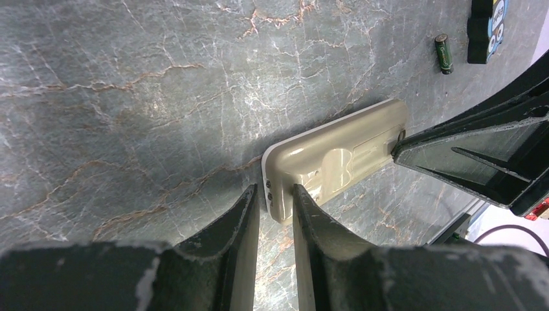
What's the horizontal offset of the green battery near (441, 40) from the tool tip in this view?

14.8 centimeters to the right

